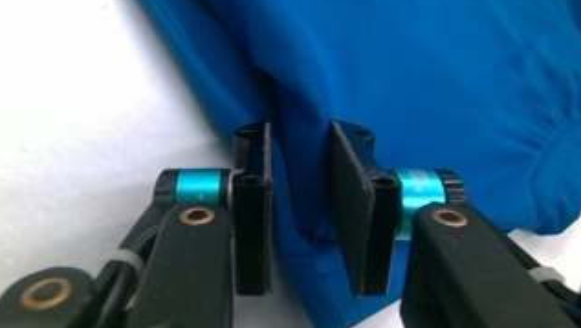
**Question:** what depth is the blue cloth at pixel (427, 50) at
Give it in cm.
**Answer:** Somewhere near 17 centimeters.

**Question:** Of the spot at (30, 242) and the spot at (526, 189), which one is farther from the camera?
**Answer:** The spot at (526, 189) is the farther one.

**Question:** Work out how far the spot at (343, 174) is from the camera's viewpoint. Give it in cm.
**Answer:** Around 9 centimeters.

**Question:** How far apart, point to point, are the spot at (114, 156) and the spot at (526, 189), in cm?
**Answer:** Close to 16 centimeters.

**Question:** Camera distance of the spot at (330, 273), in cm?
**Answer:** 10 centimeters, roughly.

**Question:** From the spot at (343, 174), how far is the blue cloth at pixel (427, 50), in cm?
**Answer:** approx 11 centimeters

